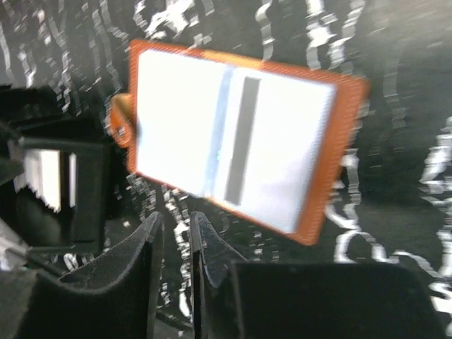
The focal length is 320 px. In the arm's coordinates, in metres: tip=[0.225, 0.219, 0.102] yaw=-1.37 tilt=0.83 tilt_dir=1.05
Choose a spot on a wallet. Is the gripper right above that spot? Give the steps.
Wallet: at (231, 123)
Going straight down, the gripper lands at: (255, 174)
Error right in the image ~ -0.019 m
Error up in the image ~ 0.030 m
Image right, in the arm's axes = (cos(yaw), sin(yaw)) = (cos(-1.37), sin(-1.37)) = (0.199, -0.980)
Image up, in the arm's axes = (-sin(yaw), cos(yaw)) = (0.980, 0.199)
Move = error right * image right + error up * image up = -0.019 * (0.199, -0.980) + 0.030 * (0.980, 0.199) = (0.026, 0.025) m
Target = tip + move = (0.225, 0.219) + (0.026, 0.025) = (0.251, 0.244) m
Length of the move = sqrt(0.026**2 + 0.025**2) = 0.036 m
Lined up (within 0.02 m)? 0.036 >= 0.02, so no
